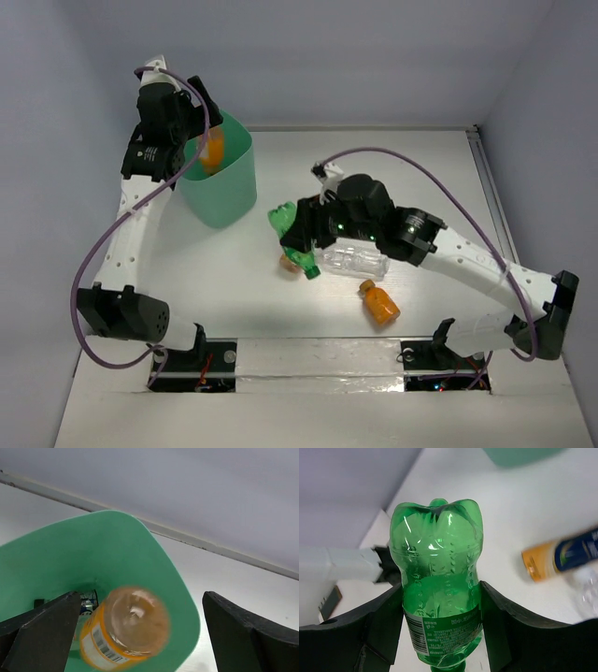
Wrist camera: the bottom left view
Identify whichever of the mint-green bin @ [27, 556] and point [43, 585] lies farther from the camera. point [43, 585]
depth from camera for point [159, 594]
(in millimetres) 314 mm
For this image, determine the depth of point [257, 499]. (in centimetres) 50.3 cm
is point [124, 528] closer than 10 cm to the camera no
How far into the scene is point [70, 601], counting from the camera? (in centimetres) 13.0 cm
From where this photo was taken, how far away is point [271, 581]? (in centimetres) 70.2 cm
